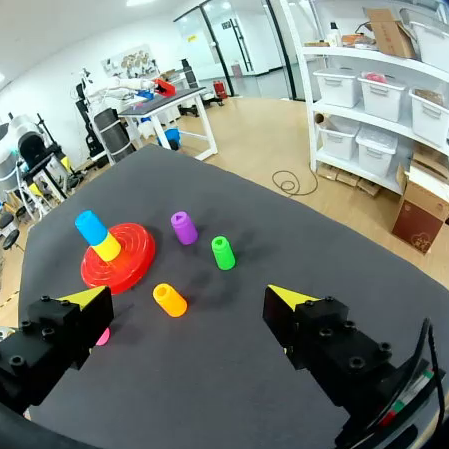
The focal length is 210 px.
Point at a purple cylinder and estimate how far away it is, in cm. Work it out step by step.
Location: (181, 222)
Opposite edges: (176, 213), (191, 243)
Size in the image = √((191 − 176)² + (243 − 213)²) = 34 px
Physical size ≈ 6.2 cm
Distance from the camera = focal length × physical size ÷ size in the image = 210 × 6.2 ÷ 34 = 38.3 cm
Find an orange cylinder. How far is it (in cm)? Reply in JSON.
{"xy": [172, 302], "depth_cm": 26.6}
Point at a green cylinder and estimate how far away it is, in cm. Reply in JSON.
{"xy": [225, 261], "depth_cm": 31.2}
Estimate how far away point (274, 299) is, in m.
0.096
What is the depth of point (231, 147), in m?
2.109
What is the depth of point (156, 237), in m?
0.434
